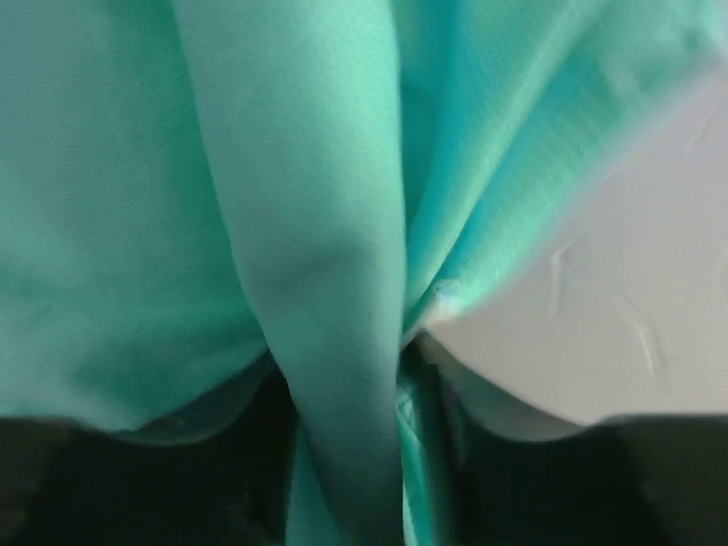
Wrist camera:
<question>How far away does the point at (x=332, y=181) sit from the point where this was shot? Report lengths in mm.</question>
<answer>Somewhere near 113 mm.</answer>
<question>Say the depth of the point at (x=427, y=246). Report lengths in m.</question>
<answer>Estimated at 0.136 m.</answer>
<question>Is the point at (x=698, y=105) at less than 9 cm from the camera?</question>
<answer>No.</answer>
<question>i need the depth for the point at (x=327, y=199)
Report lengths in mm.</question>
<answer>Roughly 114 mm.</answer>
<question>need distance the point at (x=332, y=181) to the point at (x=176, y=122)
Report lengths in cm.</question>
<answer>Roughly 6.2 cm.</answer>
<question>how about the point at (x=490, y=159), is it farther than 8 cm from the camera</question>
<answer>Yes.</answer>
